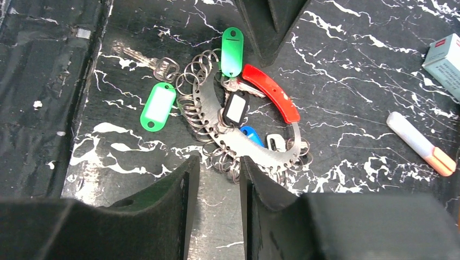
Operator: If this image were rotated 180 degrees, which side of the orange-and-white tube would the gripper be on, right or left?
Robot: right
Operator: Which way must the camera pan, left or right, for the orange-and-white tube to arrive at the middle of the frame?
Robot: right
